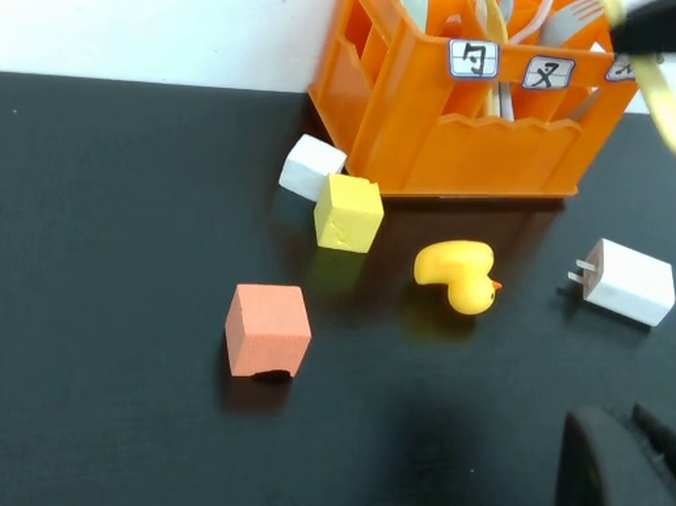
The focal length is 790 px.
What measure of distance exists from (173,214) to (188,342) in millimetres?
106

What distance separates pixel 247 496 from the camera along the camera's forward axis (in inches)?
15.07

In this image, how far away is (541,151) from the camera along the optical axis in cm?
61.1

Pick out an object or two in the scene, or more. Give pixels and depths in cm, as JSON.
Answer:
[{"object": "crate", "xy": [478, 148], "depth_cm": 58.5}, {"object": "spoon", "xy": [666, 108], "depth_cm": 45.1}, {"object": "pale fork", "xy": [567, 19], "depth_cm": 57.6}]

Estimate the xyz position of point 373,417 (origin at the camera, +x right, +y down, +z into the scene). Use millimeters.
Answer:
(20, 92, 441)

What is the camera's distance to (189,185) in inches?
21.12

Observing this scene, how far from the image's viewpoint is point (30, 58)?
56.5cm

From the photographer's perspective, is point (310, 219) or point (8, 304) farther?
point (310, 219)

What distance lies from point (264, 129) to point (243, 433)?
0.910 ft

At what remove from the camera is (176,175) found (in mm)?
541

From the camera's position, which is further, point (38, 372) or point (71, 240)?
point (71, 240)

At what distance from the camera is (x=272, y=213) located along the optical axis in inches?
21.30

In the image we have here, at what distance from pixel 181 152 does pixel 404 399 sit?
239mm

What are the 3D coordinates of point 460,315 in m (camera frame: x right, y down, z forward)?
(0.080, 0.041, 0.524)

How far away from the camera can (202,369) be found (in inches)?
16.87

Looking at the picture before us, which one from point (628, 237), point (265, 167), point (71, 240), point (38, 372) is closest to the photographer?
point (38, 372)

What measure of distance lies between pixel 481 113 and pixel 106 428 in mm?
346

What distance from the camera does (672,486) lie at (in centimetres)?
8.8
